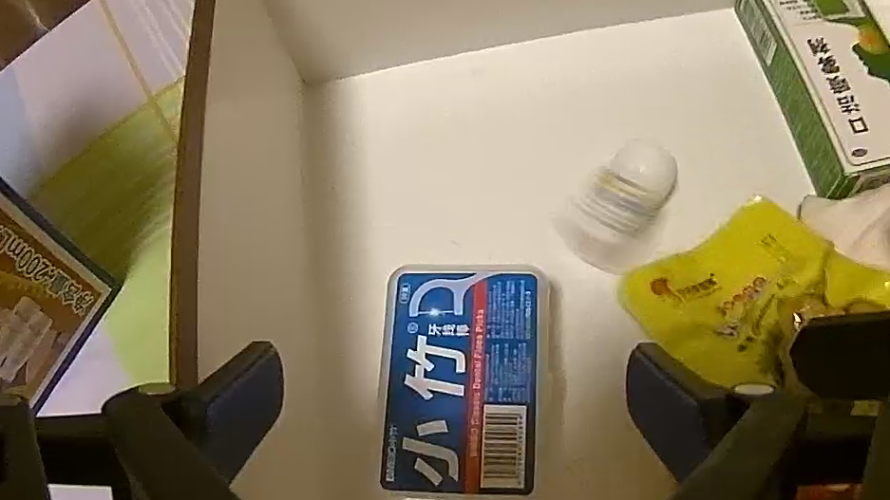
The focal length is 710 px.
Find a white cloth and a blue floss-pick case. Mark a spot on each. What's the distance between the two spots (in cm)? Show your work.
White cloth: at (882, 227), depth: about 22.7 cm
Blue floss-pick case: at (460, 383), depth: about 22.2 cm
Difference across the image: about 16.3 cm
Depth difference = 22.7 - 22.2 = 0.5 cm
Total distance = sqrt(difference across the image^2 + depth difference^2) = sqrt(16.3^2 + 0.5^2) = 16.3 cm
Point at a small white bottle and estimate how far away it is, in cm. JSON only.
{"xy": [621, 198], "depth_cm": 26.5}
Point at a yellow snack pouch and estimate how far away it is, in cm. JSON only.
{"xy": [740, 293], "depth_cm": 23.8}
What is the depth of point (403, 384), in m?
0.224
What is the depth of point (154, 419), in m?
0.090
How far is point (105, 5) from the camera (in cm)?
39.3
